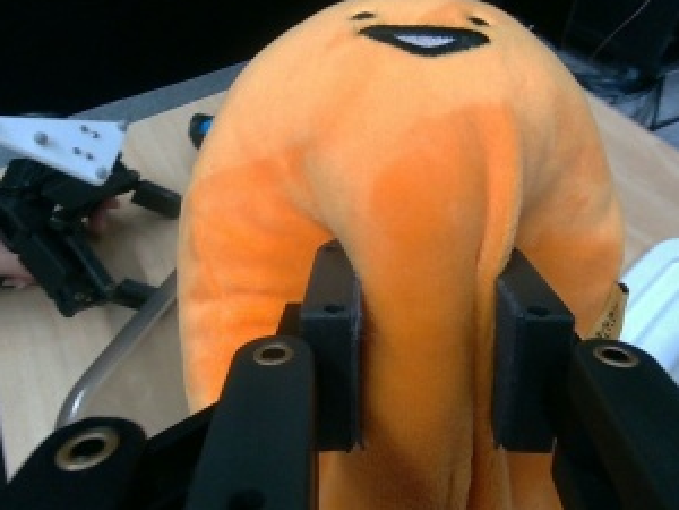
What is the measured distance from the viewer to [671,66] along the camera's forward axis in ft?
4.900

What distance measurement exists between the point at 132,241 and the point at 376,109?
381mm

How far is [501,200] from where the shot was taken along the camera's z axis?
0.277ft

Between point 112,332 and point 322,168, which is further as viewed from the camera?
point 112,332

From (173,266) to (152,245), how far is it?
3.1 cm

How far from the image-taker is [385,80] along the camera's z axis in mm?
86

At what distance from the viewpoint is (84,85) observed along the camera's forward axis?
109.5 cm

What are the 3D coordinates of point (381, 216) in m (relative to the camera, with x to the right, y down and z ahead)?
(0.007, -0.006, 0.082)

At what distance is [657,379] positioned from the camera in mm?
63

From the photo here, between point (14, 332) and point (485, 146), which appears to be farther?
point (14, 332)

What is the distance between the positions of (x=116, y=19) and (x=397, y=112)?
1.155m

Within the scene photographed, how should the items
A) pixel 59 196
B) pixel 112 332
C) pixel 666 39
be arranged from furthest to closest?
pixel 666 39
pixel 112 332
pixel 59 196

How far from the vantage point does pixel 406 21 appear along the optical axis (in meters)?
0.101

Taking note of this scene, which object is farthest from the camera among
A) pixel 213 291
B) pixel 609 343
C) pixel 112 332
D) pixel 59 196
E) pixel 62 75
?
pixel 62 75

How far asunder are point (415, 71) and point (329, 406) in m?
0.059

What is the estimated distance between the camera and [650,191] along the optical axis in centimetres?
42.6

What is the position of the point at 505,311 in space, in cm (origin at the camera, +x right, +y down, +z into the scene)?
(2.7, 0.9, 7.9)

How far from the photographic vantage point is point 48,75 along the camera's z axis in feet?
3.447

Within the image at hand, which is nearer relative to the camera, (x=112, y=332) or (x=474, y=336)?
(x=474, y=336)

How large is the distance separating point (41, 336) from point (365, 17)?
36.3cm

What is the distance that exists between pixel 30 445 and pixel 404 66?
34.8 centimetres

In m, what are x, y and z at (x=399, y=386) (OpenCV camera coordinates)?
(0.010, 0.023, 0.085)

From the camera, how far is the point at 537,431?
7.8cm
